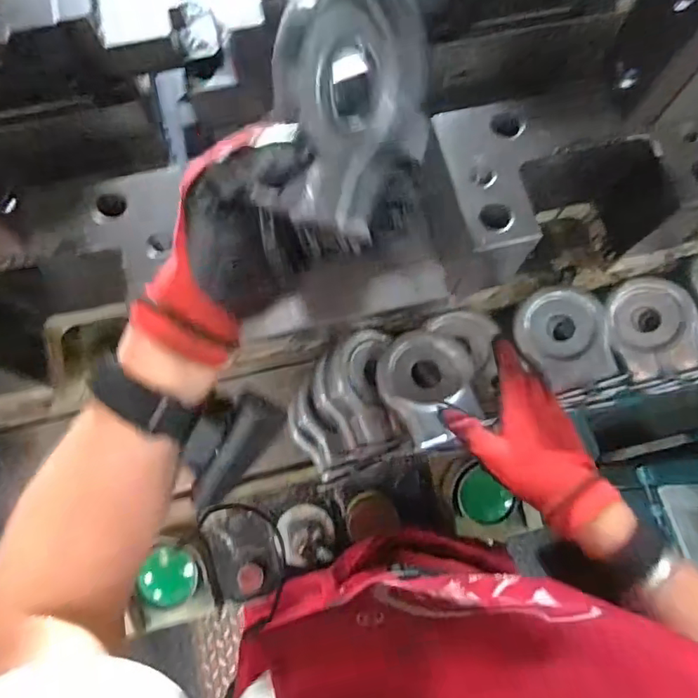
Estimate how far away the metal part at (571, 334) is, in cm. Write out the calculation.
Endpoints: (551, 288), (574, 390)
Physical size ≈ 11.7 cm
Size in the image = √((574 − 551)² + (390 − 288)²) = 105 px
Focal length ≈ 520 px
Depth = focal length × physical size / size in the image = 520 × 11.7 / 105 = 57.9 cm
